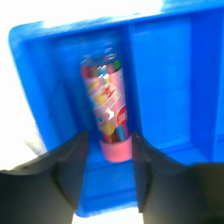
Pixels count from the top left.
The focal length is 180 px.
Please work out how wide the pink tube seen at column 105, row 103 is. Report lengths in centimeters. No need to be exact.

around 4 centimeters

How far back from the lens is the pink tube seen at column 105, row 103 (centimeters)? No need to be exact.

around 19 centimeters

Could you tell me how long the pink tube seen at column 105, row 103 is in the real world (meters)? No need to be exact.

around 0.13 meters

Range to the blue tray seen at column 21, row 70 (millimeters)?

around 129 millimeters

